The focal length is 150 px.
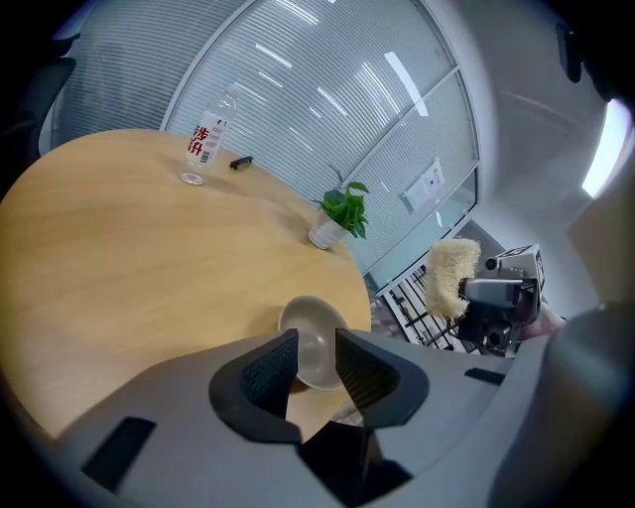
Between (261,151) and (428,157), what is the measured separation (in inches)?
47.00

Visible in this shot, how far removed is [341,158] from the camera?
33.18 inches

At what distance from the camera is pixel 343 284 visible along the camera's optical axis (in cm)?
39.9

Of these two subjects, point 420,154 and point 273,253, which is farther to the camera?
point 420,154

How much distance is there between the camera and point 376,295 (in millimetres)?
1997

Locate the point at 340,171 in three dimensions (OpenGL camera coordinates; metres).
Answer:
(0.147, 0.540, -0.896)

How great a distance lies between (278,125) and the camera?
2.138 ft

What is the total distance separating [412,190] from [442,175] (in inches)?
13.64

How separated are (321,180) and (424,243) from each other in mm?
1362

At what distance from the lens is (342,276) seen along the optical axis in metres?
0.43

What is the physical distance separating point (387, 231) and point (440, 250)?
1.28 metres

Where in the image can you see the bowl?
(316, 348)

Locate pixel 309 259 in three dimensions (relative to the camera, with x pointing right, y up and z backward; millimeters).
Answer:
(-23, -14, -375)

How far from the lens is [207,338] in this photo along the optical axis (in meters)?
0.13

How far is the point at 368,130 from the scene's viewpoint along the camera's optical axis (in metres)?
0.75

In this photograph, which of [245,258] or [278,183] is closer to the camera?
[245,258]

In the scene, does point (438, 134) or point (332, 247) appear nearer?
point (332, 247)

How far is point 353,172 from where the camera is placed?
915mm
